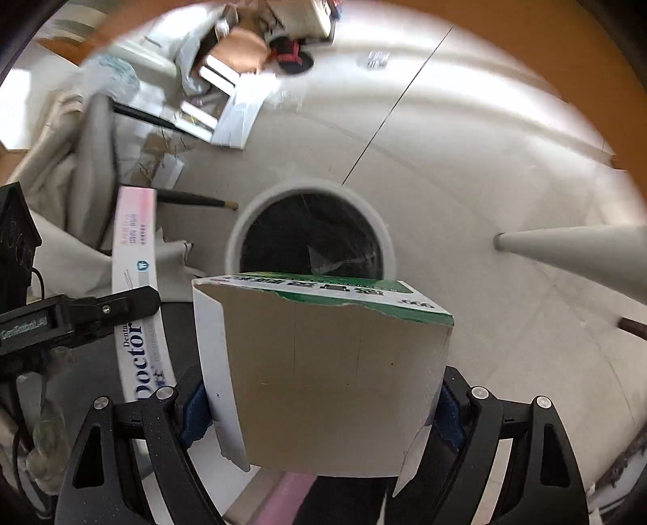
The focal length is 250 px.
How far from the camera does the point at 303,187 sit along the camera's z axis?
32.3 centimetres

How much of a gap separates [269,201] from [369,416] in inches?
13.03

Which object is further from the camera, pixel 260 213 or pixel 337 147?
pixel 337 147

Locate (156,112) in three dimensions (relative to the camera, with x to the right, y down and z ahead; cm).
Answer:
(-61.1, -58.7, 59.6)

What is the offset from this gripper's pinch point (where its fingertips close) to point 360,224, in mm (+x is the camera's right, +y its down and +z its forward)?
(46, -102, 188)

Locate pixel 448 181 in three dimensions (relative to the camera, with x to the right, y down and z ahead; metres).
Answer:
(0.286, -0.213, 0.486)

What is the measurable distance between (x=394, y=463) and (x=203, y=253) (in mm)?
781

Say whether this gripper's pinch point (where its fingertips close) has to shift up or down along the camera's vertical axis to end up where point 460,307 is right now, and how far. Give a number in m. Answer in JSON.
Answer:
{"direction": "down", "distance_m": 0.043}

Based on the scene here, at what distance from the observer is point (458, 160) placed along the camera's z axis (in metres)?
0.471

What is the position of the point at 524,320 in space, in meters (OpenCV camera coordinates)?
(0.497, 0.116, 0.453)

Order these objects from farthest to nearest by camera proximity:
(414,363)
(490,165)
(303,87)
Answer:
(303,87) > (490,165) > (414,363)

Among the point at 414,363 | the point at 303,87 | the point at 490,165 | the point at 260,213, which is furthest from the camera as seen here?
the point at 303,87

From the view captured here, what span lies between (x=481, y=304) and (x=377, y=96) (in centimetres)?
58.0

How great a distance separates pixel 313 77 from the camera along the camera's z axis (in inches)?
21.50

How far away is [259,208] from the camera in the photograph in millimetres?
354

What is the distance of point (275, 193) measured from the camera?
34.2 cm

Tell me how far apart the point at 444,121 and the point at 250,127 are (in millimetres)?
530

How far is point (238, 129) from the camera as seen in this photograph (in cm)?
60.6

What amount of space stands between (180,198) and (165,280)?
242mm

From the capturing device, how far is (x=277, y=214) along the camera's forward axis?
1.221 feet

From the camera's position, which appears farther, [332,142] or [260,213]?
[332,142]

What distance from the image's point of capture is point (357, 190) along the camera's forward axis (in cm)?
55.8

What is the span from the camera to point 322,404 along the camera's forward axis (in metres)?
0.082

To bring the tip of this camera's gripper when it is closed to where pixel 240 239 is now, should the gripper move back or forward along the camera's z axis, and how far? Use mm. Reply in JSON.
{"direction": "forward", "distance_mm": 236}

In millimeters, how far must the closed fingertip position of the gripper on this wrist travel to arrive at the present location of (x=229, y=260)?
284

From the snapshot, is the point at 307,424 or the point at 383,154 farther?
the point at 383,154

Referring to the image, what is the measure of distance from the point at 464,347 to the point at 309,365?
576mm
